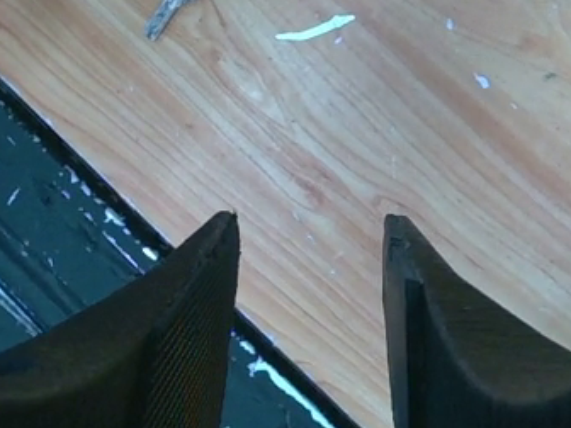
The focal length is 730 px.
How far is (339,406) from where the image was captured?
0.308m

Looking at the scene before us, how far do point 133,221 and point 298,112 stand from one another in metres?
0.089

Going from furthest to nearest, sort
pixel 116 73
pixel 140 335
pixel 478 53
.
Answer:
1. pixel 116 73
2. pixel 478 53
3. pixel 140 335

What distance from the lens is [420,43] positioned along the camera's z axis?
0.285m

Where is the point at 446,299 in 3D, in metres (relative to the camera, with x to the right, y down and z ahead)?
(0.021, 0.011, 0.097)

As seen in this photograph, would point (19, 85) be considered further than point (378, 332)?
Yes

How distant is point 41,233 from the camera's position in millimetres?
339

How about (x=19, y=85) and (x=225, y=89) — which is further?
(x=19, y=85)

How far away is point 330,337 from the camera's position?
0.305m

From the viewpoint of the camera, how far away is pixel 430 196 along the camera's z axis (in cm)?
28.9

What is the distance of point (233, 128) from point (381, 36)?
0.073 metres

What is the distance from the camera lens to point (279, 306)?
1.018 ft

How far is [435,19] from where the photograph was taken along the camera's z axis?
11.15 inches

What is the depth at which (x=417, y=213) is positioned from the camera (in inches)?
11.47

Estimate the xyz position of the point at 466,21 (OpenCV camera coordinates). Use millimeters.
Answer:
(72, -76, 280)

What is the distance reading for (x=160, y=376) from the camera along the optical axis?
0.085 metres

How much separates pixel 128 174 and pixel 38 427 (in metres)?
0.279

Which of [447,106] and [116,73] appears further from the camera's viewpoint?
[116,73]

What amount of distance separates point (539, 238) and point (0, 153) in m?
0.240

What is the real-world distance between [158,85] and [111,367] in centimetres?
25.7

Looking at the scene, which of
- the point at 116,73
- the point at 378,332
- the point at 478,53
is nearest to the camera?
the point at 478,53

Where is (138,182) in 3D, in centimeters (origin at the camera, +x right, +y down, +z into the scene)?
(-6.3, -1.4, 32.4)

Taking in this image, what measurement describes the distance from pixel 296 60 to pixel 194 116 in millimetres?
51
